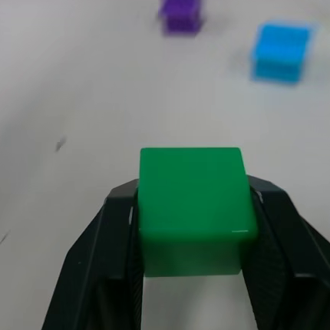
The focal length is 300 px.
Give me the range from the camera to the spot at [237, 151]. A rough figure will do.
9 centimeters
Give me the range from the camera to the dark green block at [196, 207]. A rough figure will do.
7 centimeters
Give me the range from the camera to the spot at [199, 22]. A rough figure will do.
27 centimeters
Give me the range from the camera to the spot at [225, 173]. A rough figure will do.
8 centimeters
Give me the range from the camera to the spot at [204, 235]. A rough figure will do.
7 centimeters
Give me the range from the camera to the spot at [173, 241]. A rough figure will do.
7 centimeters
